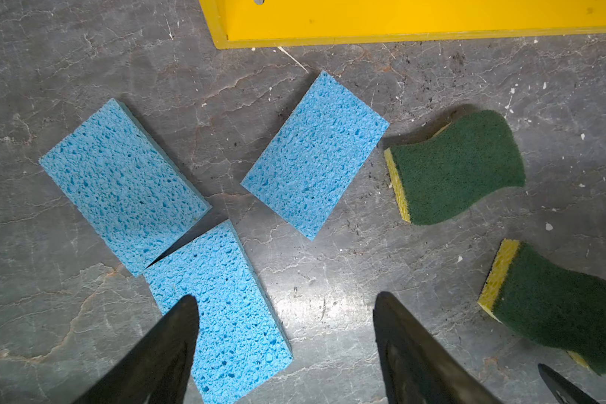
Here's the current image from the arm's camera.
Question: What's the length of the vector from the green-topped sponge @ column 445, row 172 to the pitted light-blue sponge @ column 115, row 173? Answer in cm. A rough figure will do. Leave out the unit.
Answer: 28

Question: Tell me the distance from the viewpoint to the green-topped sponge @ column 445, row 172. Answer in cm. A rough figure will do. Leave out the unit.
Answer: 22

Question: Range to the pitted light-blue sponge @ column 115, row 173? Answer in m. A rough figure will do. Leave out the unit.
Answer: 0.20

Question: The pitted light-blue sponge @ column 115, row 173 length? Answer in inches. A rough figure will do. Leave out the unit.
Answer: 5

